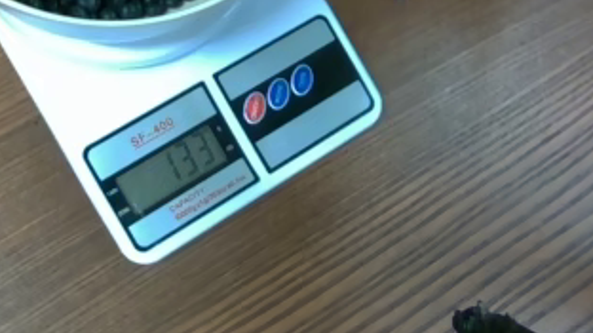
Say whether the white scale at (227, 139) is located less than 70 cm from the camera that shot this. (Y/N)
Y
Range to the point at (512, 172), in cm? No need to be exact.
36 cm
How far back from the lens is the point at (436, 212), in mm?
347 mm
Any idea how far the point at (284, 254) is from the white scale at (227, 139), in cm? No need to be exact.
7 cm
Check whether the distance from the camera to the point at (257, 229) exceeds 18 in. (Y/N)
N
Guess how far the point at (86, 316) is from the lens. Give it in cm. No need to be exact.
28 cm
